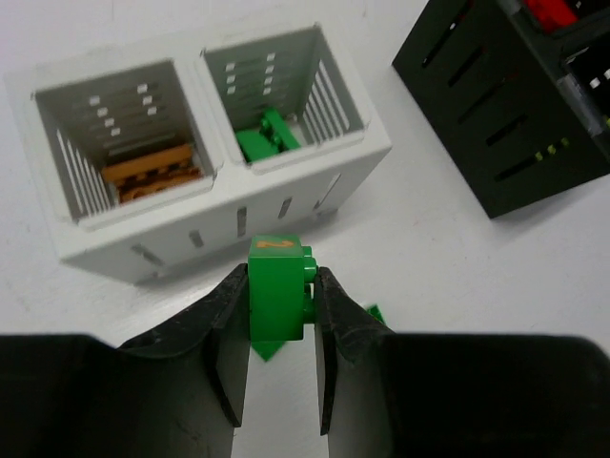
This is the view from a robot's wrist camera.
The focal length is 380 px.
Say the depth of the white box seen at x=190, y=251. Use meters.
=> 0.27 meters
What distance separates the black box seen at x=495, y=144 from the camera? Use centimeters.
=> 32 centimeters
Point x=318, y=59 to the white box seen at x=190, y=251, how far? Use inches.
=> 6 inches
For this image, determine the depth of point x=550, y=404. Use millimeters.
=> 30 millimeters
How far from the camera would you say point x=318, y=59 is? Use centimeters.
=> 25 centimeters
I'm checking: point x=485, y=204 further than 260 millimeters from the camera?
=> Yes
